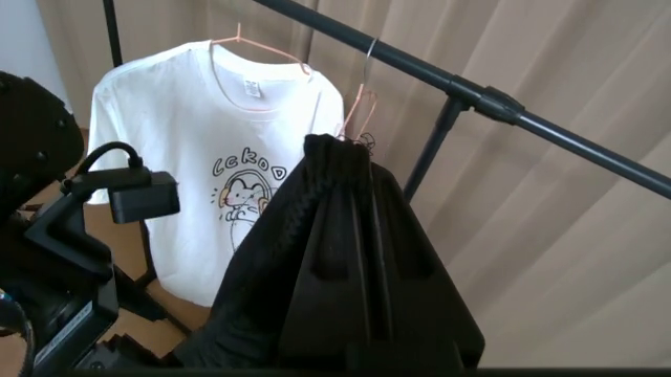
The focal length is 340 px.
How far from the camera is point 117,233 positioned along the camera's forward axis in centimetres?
143.5

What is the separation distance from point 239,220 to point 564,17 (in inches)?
32.08

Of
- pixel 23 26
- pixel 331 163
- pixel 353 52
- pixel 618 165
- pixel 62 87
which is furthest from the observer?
pixel 62 87

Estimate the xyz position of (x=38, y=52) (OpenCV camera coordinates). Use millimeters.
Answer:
(-1275, -588, 1459)

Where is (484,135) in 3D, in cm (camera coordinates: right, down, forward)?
(37.3, -13.3, 84.5)

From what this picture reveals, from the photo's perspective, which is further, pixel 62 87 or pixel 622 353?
pixel 62 87

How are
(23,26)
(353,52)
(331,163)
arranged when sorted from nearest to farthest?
(331,163), (353,52), (23,26)

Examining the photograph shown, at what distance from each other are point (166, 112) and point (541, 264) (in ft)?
3.089

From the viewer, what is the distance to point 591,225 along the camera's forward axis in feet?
2.535

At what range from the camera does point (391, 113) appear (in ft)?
3.007

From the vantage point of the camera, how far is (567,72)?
2.209 feet

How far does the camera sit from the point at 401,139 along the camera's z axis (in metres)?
0.949

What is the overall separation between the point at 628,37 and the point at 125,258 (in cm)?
166.7

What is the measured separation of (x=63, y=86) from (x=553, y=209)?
2.072 metres

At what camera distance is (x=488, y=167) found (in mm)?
860

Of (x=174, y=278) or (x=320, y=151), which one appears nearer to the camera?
(x=320, y=151)

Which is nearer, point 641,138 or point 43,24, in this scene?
point 641,138

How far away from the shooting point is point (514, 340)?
3.573ft

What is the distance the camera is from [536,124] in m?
0.386

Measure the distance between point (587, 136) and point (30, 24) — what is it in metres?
1.949

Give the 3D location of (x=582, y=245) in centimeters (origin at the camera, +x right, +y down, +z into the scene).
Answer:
(59.1, 13.5, 80.8)

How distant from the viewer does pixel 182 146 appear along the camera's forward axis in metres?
0.648

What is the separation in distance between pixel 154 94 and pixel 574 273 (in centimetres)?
102.3
